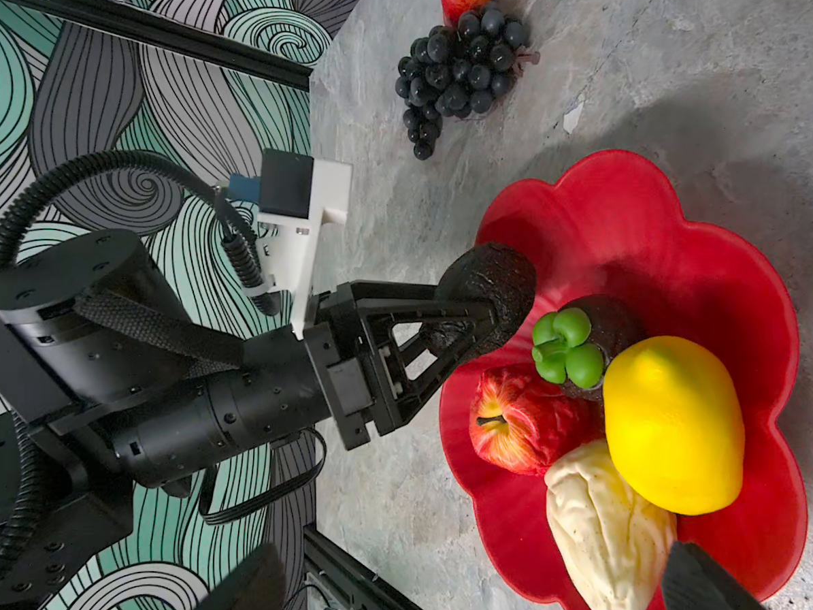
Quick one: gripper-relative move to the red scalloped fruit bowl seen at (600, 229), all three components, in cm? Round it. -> right 8 / up 0 / forward 21
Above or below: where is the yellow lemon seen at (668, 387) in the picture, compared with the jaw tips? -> above
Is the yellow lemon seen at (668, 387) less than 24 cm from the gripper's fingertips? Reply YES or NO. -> YES
